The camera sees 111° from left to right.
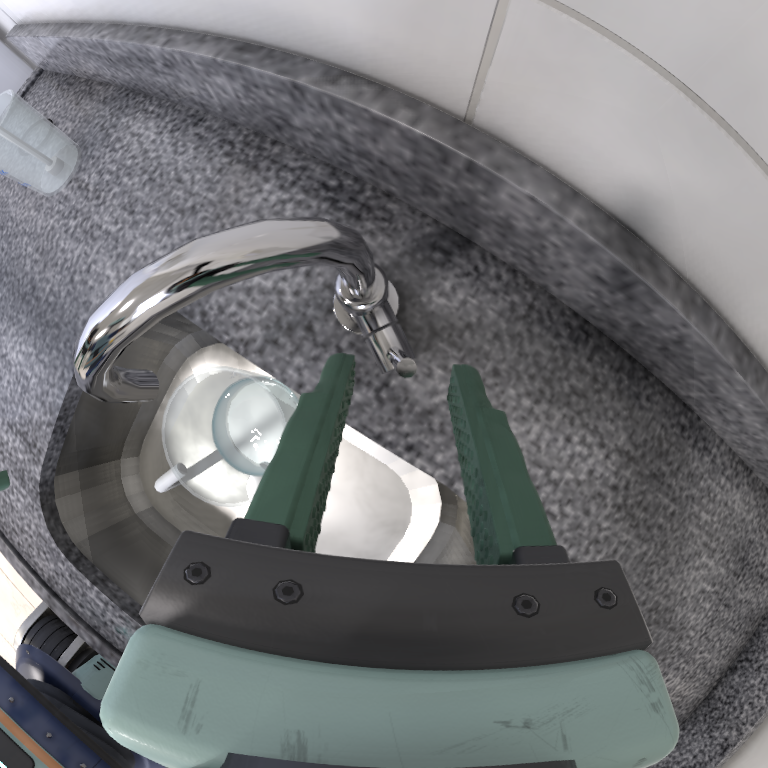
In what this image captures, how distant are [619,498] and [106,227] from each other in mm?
476

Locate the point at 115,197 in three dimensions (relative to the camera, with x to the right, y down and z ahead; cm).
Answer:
(-23.6, -16.4, 26.4)

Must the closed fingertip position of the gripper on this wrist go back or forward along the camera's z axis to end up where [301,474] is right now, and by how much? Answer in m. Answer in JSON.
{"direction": "back", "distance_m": 0.076}

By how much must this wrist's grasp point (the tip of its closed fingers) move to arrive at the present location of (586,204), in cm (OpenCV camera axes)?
(9.6, -8.9, 0.1)

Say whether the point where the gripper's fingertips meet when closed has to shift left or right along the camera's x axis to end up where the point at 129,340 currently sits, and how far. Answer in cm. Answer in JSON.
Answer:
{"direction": "left", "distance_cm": 8.6}

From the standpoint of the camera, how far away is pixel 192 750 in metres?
0.03

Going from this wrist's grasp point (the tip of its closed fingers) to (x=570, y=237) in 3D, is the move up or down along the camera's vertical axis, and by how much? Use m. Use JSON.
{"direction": "up", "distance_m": 0.073}

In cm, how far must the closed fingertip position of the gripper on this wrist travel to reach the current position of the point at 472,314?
11.4

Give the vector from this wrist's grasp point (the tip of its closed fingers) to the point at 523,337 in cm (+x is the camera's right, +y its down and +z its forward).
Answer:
(8.8, -2.9, 9.1)

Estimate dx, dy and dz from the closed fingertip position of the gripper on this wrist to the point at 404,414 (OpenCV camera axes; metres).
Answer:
(0.006, 0.023, 0.092)

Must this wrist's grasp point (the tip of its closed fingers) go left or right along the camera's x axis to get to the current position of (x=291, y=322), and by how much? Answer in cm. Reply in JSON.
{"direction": "left", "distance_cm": 7.1}

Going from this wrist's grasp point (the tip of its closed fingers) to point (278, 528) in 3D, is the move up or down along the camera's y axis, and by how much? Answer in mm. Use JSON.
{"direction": "down", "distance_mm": 32}

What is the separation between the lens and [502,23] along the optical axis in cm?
10.0

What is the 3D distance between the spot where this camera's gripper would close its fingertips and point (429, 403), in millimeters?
96

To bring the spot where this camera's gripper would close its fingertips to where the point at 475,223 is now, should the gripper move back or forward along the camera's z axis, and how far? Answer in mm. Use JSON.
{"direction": "forward", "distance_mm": 63}

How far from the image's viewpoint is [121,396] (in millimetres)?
149

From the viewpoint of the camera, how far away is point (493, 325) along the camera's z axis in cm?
25.9

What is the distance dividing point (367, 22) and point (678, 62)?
0.444 ft

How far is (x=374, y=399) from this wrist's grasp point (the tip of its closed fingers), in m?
0.09

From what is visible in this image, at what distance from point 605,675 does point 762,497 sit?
418mm
